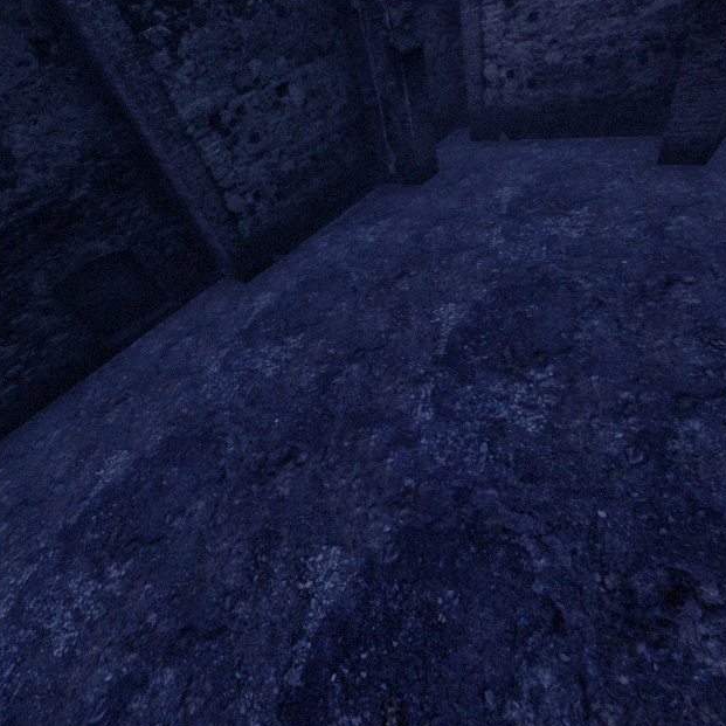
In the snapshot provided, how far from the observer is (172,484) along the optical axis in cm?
427

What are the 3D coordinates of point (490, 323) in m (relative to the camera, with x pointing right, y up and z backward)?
(1.56, 0.48, -4.58)

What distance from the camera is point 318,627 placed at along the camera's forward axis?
287cm

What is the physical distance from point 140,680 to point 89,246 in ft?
19.2

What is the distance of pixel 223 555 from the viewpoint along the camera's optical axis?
3.49m

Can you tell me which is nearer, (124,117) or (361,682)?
(361,682)

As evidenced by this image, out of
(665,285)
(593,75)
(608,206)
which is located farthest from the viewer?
(593,75)

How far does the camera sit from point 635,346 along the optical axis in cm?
377

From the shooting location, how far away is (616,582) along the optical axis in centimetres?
253

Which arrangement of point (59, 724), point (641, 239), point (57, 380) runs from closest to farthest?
point (59, 724), point (641, 239), point (57, 380)

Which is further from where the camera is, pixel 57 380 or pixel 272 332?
pixel 57 380

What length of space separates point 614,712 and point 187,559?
11.3ft

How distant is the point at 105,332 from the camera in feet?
22.4

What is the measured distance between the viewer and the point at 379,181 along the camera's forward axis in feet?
28.2

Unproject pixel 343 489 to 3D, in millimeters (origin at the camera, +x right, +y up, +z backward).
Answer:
(-192, -1224, -3612)

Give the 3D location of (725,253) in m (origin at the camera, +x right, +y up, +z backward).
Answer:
(4.15, 1.26, -4.28)

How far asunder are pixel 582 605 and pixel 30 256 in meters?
7.63

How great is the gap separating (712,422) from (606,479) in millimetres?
1027

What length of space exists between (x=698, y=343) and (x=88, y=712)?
6.17m

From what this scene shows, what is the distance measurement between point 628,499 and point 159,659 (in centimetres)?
394

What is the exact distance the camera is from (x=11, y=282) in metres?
5.39

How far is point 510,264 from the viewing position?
526cm

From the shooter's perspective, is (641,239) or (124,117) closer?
(641,239)
